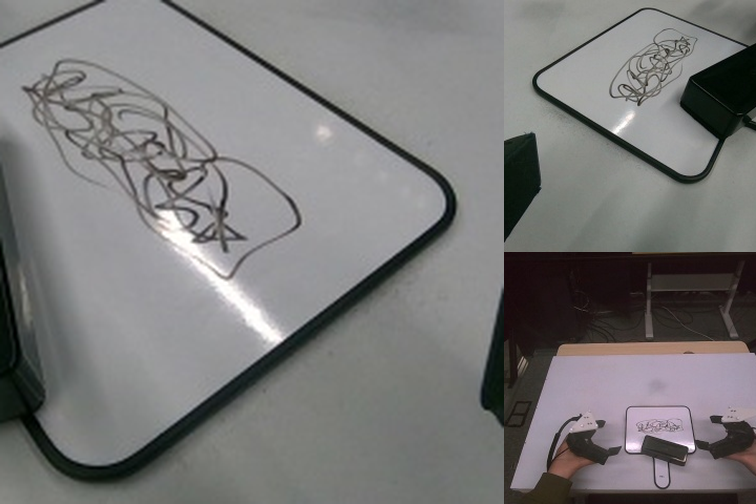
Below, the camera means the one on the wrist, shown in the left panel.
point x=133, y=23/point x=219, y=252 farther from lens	point x=133, y=23
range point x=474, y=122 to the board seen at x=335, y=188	3 inches
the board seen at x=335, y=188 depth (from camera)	8 inches
